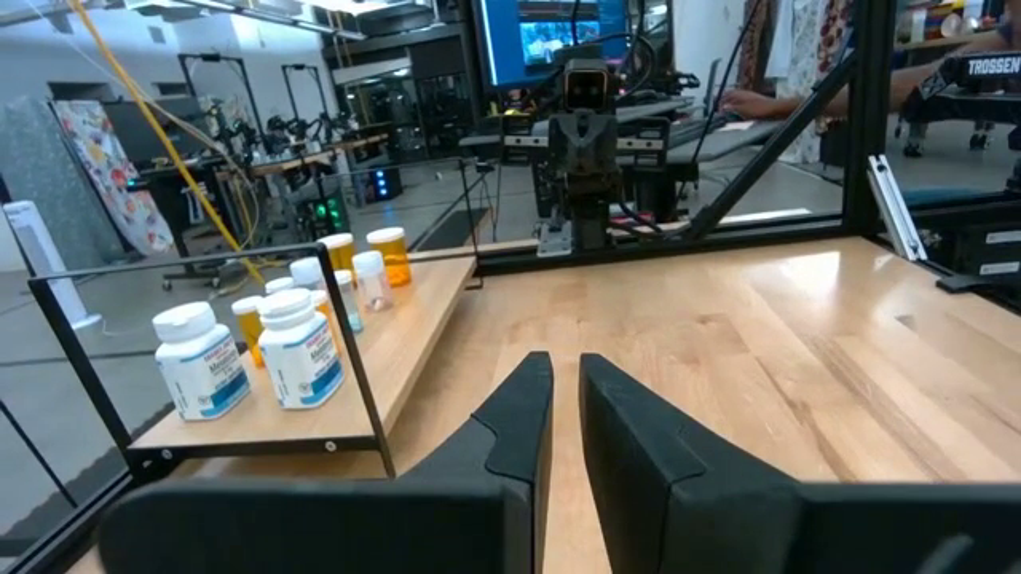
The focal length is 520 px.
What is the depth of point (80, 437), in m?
2.196
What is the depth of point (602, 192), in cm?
72.5
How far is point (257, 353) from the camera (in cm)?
47.2
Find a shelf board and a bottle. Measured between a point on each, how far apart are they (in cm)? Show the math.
Shelf board: pixel (257, 429), depth ~ 37.3 cm
Bottle: pixel (197, 353), depth ~ 37.8 cm
Difference in the image plane ~ 7.2 cm
Depth difference = 37.8 - 37.3 = 0.5 cm
Straight-line distance = sqrt(difference in the image plane**2 + depth difference**2) = sqrt(7.2**2 + 0.5**2) = 7.2 cm
